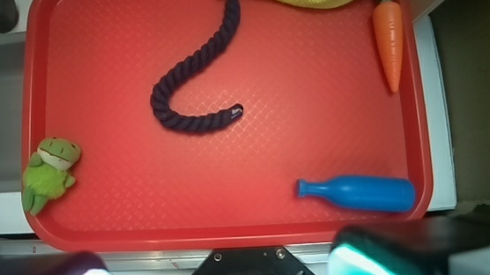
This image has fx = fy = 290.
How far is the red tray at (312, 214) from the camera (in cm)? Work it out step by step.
True size ≈ 42.3 cm
Edges: (23, 113), (421, 90)
Size in pixels = √((421 − 23)² + (113 − 90)²) = 399 px
Distance = focal length × true size ÷ size in pixels = 290 × 42.3 ÷ 399 = 30.7 cm
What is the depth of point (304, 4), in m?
0.312
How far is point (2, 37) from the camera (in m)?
0.309
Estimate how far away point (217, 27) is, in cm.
31.2
